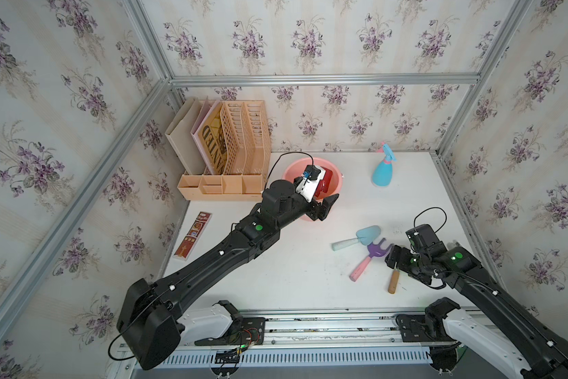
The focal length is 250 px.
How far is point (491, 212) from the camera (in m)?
0.962
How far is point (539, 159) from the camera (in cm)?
78.8
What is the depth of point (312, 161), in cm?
61.0
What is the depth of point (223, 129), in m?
1.033
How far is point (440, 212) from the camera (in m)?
0.675
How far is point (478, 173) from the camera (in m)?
1.033
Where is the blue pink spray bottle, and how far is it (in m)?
(382, 177), 1.100 m
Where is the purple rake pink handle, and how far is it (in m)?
(373, 250), 0.910 m
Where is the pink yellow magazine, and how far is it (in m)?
(208, 132), 0.944 m
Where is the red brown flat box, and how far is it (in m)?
(199, 225), 0.958 m
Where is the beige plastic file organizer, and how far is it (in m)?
(248, 120), 1.106 m
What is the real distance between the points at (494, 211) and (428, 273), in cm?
51.8
